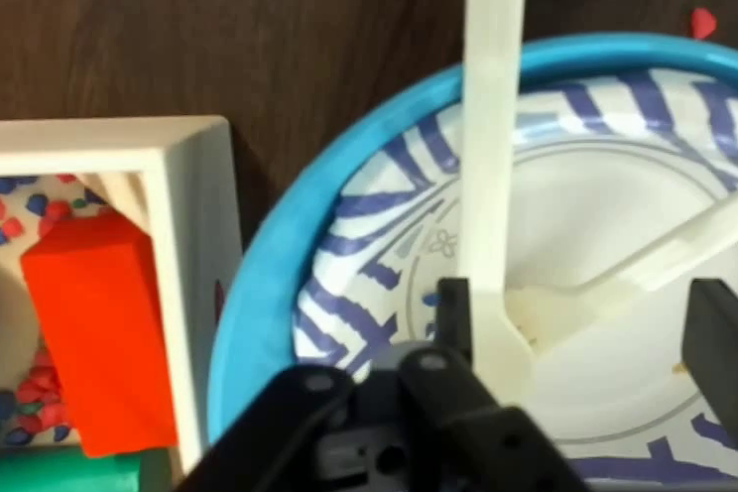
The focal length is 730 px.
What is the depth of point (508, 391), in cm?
16.4
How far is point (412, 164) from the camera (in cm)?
15.6
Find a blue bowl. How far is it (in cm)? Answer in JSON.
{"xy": [252, 324], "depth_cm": 15.9}
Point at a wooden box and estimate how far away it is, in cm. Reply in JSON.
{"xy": [201, 213], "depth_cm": 17.4}
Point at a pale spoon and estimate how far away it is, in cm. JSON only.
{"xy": [491, 105], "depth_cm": 14.4}
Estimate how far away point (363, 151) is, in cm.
15.2
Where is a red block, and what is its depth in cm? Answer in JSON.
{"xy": [100, 334], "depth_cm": 18.3}
